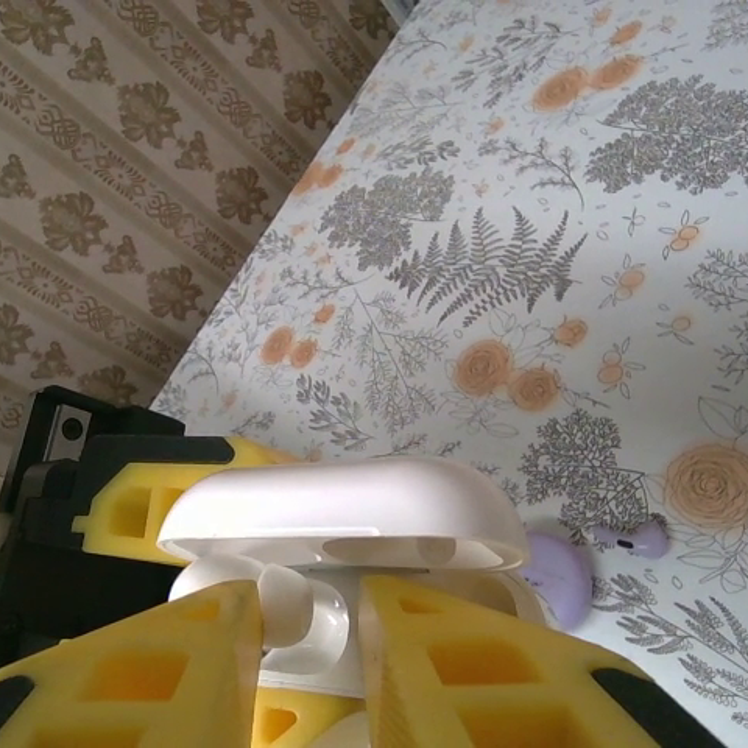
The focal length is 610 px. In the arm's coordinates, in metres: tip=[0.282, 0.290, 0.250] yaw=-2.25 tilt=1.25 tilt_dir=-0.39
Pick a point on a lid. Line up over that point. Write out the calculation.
Lid: pixel (345, 505)
Going straight down, the gripper lands at: (309, 605)
Offset right in the picture: about 0.016 m
Offset up in the picture: about 0.008 m
Picture right, in the arm's axes = (cos(yaw), sin(yaw)) = (cos(-2.25), sin(-2.25)) = (-0.628, -0.778)
Picture up, in the arm's axes = (-sin(yaw), cos(yaw)) = (0.778, -0.628)
Move = offset right * picture right + offset up * picture up = 0.016 * (-0.628, -0.778) + 0.008 * (0.778, -0.628) = (-0.004, -0.017) m
Target = tip + move = (0.282, 0.290) + (-0.004, -0.017) = (0.278, 0.273) m
Distance to move = sqrt((-0.004)^2 + (-0.017)^2) = 0.017 m
Lined up already (within 0.02 m)? 0.017 < 0.02, so yes
